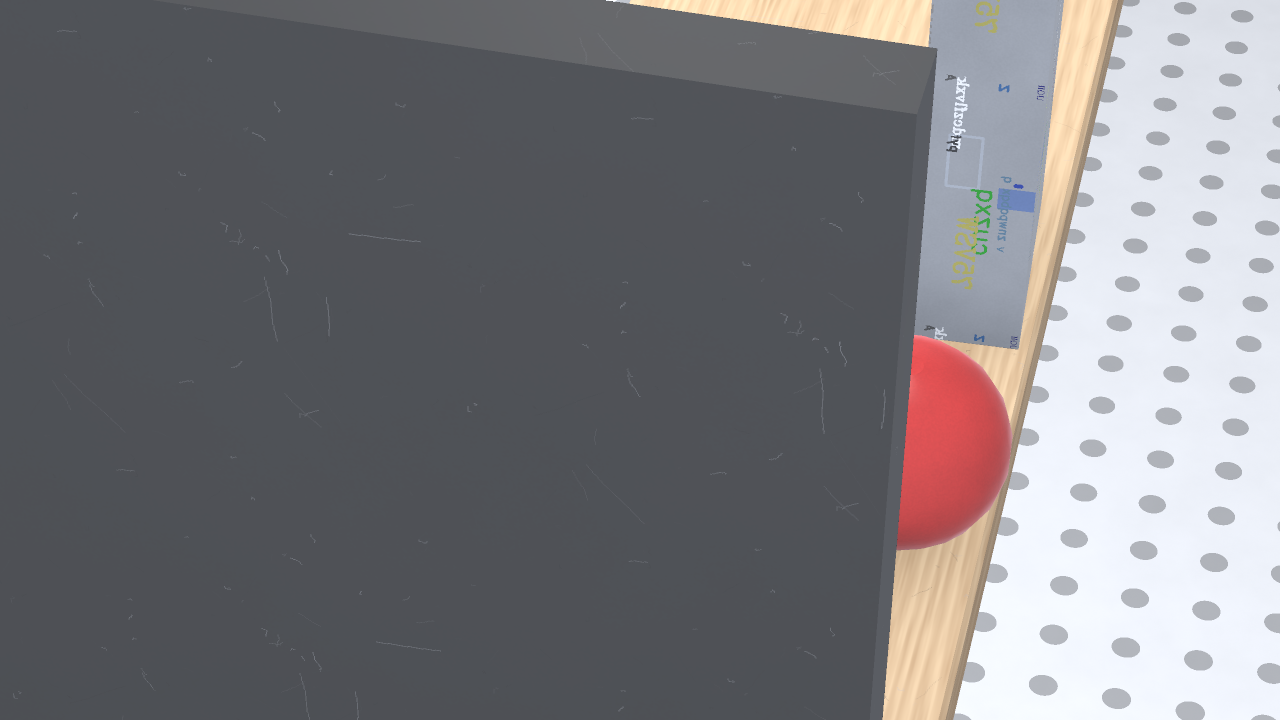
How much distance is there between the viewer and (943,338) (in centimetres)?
112.1

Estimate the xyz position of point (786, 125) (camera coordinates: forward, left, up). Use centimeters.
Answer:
(53.7, -2.5, 4.0)

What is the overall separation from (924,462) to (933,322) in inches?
5.12

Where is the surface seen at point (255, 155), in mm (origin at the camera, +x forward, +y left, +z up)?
(570, 69, 37)

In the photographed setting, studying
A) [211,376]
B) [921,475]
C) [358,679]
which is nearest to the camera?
[211,376]

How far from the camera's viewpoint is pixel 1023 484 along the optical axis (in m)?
2.293

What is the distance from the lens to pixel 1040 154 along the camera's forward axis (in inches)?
42.08

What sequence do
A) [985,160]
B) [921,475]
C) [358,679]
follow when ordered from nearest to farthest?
[358,679]
[921,475]
[985,160]

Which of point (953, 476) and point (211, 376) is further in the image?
point (953, 476)

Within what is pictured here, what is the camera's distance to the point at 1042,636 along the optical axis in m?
2.175

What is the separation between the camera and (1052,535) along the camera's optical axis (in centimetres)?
225.2

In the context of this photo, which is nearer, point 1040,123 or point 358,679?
point 358,679

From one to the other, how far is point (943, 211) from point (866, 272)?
0.537 metres

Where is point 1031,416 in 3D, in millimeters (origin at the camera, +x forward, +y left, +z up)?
(2350, -292, -42)

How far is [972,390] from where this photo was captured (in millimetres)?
1008

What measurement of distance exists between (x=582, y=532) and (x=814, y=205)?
97mm

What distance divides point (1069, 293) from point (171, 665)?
185.2 centimetres

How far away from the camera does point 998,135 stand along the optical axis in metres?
1.060

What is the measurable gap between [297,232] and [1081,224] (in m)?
1.996

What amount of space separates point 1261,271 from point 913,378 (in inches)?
60.46

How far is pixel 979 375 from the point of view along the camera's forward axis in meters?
1.017

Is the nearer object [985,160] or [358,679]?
[358,679]

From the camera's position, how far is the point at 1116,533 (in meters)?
2.254
